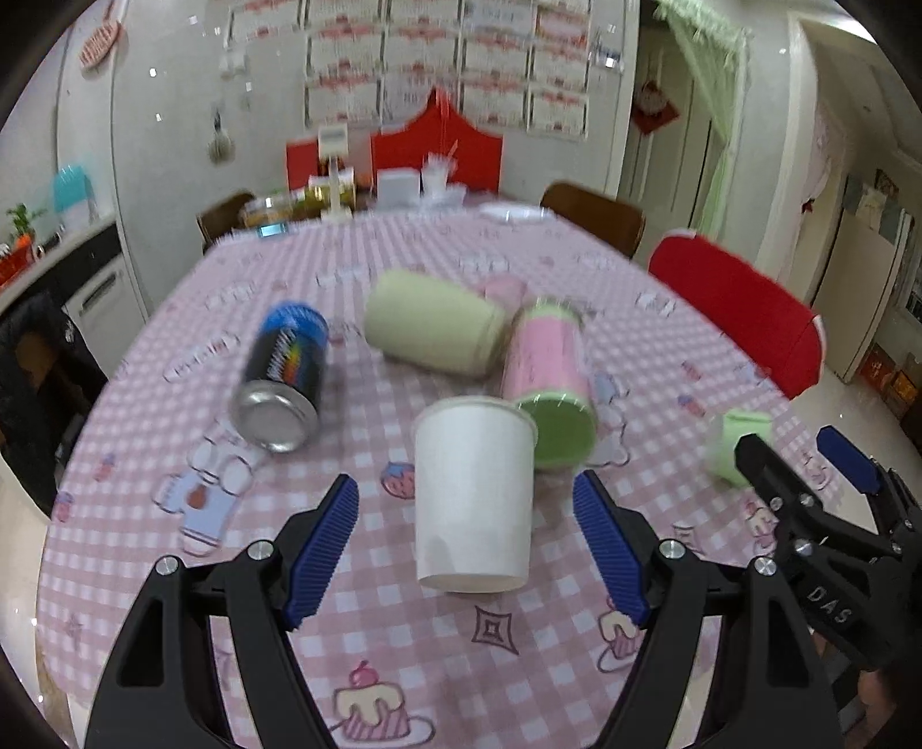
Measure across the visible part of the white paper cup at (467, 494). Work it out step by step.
Actual size ≈ 6.0 cm
Edges: (415, 494), (533, 494)
Size in pixels = 533 - 415 = 118 px
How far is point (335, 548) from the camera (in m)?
0.094
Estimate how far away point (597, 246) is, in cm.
66.8
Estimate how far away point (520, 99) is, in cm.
102.7
